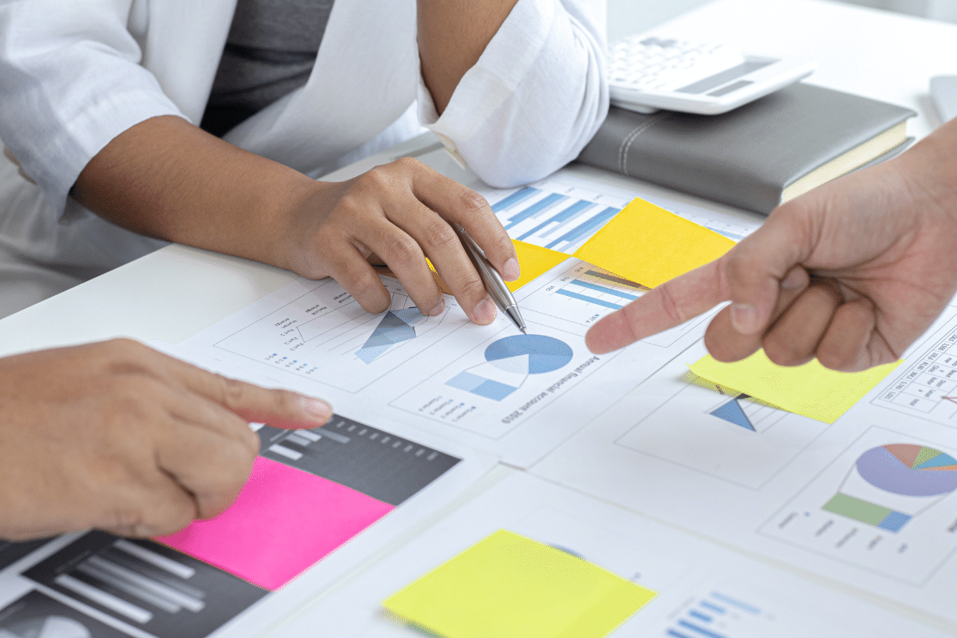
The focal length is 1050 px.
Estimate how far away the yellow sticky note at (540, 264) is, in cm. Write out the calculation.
Edge pixels: (505, 283), (570, 256)
Real size ≈ 5.8 cm
Size in pixels = √((570 − 505)² + (283 − 256)²) = 70 px
Distance = focal length × real size / size in pixels = 1050 × 5.8 / 70 = 87.0 cm
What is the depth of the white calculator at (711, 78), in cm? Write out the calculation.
Edge pixels: (607, 66), (813, 72)
Real size ≈ 21.2 cm
Size in pixels = √((813 − 607)² + (72 − 66)²) = 206 px
Distance = focal length × real size / size in pixels = 1050 × 21.2 / 206 = 108.1 cm
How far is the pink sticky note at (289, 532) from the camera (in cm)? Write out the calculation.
Edge pixels: (155, 539), (392, 505)
Real size ≈ 12.9 cm
Size in pixels = √((392 − 155)² + (539 − 505)²) = 239 px
Distance = focal length × real size / size in pixels = 1050 × 12.9 / 239 = 56.7 cm
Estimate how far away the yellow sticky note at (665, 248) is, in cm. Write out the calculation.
Edge pixels: (573, 254), (736, 242)
Real size ≈ 13.3 cm
Size in pixels = √((736 − 573)² + (254 − 242)²) = 163 px
Distance = focal length × real size / size in pixels = 1050 × 13.3 / 163 = 85.7 cm
